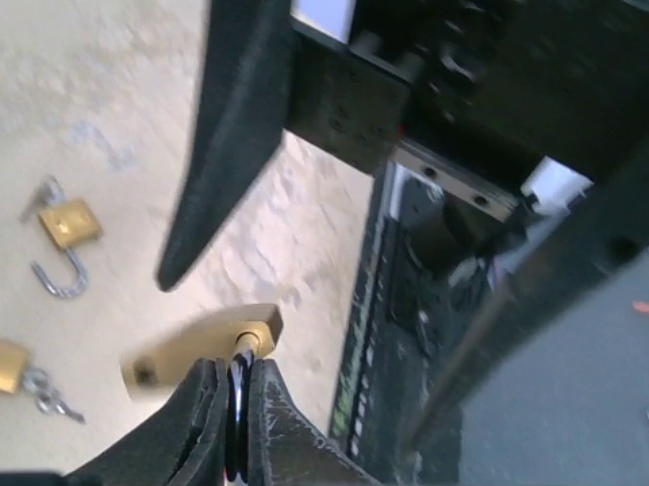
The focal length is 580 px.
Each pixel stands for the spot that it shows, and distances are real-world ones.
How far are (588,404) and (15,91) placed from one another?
667 mm

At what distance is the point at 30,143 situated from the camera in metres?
0.438

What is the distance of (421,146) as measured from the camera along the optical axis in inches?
8.09

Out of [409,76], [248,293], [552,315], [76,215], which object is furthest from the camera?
[248,293]

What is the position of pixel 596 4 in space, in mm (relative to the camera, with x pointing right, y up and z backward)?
(57, 50, -131)

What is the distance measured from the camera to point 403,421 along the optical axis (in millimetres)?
514

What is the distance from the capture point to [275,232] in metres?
0.540

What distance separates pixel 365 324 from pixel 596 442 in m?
0.316

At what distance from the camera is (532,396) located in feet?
2.065

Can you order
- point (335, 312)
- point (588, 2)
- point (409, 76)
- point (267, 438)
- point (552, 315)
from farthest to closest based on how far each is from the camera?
point (335, 312)
point (409, 76)
point (552, 315)
point (588, 2)
point (267, 438)

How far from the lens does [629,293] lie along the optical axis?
85.2 cm

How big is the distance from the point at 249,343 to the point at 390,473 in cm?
36.1

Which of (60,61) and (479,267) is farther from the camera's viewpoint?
(479,267)

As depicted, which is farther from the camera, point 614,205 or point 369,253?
point 369,253

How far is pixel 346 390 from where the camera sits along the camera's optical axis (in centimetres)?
50.0

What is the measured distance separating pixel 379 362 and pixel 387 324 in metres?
0.043

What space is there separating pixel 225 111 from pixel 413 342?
1.441 ft

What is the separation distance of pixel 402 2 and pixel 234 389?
118 millimetres

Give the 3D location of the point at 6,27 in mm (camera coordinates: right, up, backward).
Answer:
(-270, 183, -477)

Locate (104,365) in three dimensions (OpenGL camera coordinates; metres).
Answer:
(-0.154, -0.085, -0.389)

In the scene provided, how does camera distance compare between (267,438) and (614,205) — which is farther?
(614,205)

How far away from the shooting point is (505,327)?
15.6 centimetres

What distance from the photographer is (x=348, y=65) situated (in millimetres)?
182
